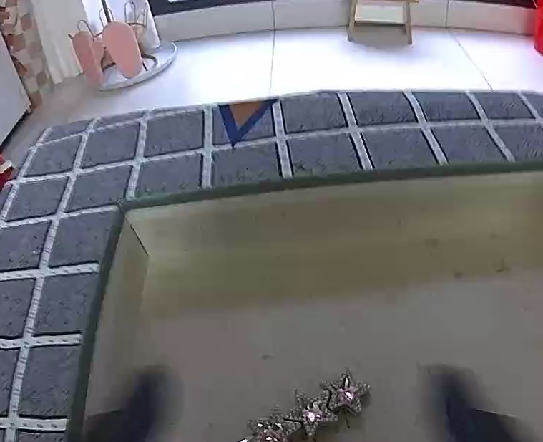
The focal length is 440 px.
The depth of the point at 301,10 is 1.68 m.
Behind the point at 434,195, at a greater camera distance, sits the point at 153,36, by 1.48 m.
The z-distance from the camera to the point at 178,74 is 1.55 m.
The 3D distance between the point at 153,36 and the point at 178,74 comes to 0.28 m.
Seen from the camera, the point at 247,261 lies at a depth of 0.19 m.
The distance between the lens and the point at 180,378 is 0.15 m.
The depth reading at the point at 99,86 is 1.54 m.
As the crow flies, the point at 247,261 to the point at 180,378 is 0.06 m.
